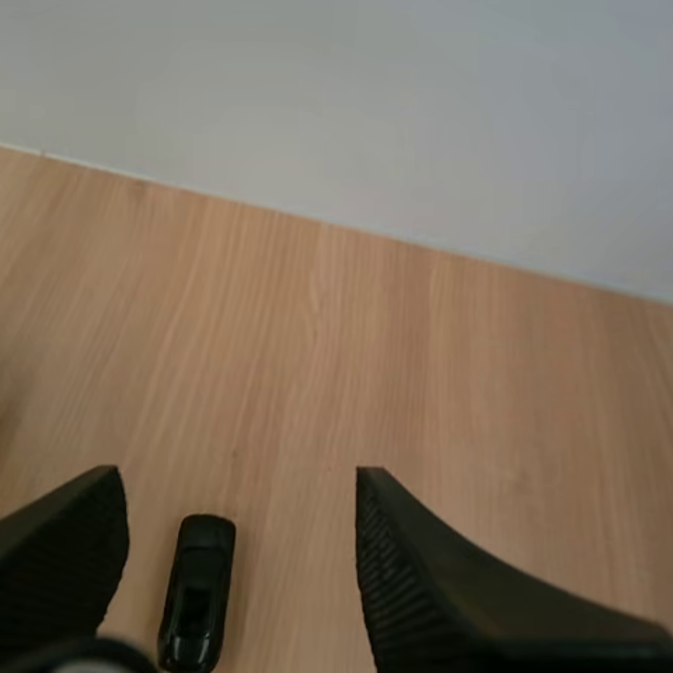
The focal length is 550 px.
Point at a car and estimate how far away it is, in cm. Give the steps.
Location: (191, 631)
Edges: (167, 590), (228, 598)
Apparent size = sqrt((228 - 167)^2 + (598 - 590)^2) = 62 px
True size: about 2.7 cm
Distance = focal length * true size / apparent size = 550 * 2.7 / 62 = 24.0 cm
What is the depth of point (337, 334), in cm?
34.3
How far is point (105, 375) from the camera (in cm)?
30.4
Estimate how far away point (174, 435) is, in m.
0.293
